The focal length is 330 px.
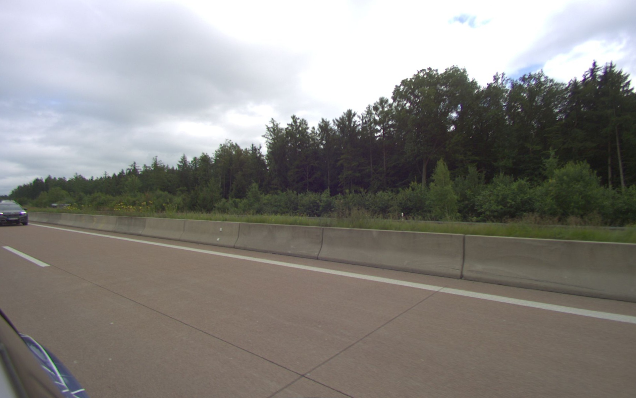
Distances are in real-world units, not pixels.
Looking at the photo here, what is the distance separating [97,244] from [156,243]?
2057 millimetres

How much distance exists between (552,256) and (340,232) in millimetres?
4307

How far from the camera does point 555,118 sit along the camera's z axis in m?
55.6

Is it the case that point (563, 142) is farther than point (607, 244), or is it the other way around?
point (563, 142)

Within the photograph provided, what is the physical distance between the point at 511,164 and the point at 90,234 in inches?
2265

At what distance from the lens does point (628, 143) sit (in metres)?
48.3

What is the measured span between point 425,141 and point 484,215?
2549 centimetres

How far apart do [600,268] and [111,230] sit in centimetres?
1952

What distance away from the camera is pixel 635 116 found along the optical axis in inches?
1886

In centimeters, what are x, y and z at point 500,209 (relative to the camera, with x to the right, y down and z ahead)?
(2066, 120, 3653)

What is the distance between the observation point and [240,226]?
1077 cm

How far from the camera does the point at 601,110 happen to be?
166 ft

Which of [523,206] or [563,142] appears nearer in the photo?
[523,206]

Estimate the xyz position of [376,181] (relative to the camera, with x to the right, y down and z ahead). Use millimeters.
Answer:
(13649, -3353, 71517)

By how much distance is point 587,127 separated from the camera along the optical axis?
52.0m

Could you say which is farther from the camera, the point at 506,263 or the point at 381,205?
the point at 381,205

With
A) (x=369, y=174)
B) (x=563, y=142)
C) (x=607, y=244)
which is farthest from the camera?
(x=369, y=174)

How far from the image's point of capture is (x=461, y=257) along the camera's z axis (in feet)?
21.0

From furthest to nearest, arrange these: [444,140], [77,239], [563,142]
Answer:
[444,140] > [563,142] > [77,239]

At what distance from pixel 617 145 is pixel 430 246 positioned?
62091mm

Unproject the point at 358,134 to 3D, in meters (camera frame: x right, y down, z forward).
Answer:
(10.76, -14.57, 77.96)

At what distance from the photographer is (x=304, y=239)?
29.3 feet

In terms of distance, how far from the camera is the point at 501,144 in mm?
55533
